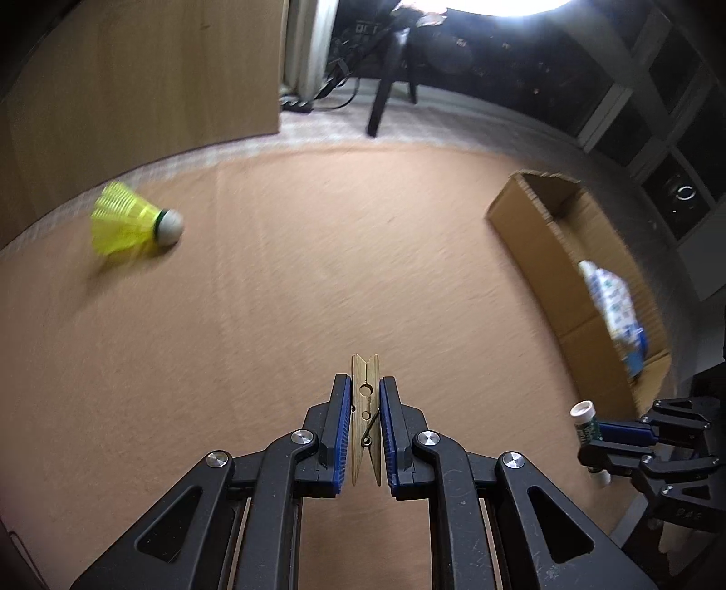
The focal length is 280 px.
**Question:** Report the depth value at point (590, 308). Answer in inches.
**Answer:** 6.8 in

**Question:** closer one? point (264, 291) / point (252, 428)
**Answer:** Point (252, 428)

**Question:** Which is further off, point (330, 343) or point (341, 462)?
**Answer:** Point (330, 343)

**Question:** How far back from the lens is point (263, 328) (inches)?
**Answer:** 6.9 in

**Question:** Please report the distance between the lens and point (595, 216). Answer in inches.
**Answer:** 10.3 in

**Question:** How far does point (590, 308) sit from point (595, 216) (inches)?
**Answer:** 7.7 in

